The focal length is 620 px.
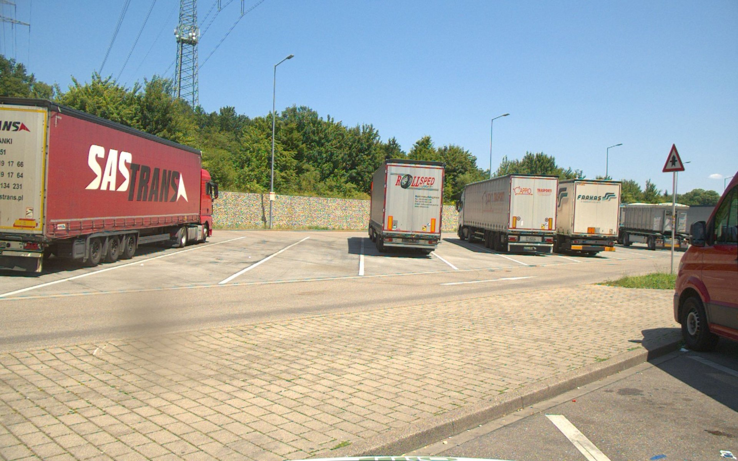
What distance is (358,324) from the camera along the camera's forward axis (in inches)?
336

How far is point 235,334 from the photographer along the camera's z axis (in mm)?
7588

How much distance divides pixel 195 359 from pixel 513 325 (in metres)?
4.66

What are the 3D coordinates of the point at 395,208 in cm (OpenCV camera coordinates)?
(89, -77, 2662)

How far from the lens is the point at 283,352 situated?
22.0 ft

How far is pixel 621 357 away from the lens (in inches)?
276

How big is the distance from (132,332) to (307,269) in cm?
1171

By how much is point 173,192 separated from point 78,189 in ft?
25.8

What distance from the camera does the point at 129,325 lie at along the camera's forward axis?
8.58 metres

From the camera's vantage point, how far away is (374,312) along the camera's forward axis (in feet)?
31.5

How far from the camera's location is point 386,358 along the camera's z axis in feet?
21.6

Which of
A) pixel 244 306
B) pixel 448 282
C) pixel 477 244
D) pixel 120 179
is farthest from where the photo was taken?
pixel 477 244

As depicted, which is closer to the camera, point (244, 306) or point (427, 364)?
point (427, 364)

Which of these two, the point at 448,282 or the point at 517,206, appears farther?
the point at 517,206

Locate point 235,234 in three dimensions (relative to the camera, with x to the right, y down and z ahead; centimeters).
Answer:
(-882, 45, 3929)

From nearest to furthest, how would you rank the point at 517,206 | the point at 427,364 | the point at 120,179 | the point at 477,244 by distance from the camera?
the point at 427,364
the point at 120,179
the point at 517,206
the point at 477,244

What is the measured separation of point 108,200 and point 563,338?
570 inches

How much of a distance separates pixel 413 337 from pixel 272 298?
5.33 m

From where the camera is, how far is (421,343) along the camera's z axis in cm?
739

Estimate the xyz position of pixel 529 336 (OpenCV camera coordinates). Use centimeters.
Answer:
(202, 137, 810)

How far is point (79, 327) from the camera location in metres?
8.56

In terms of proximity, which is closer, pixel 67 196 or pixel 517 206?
pixel 67 196

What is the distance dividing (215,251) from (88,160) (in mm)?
9089
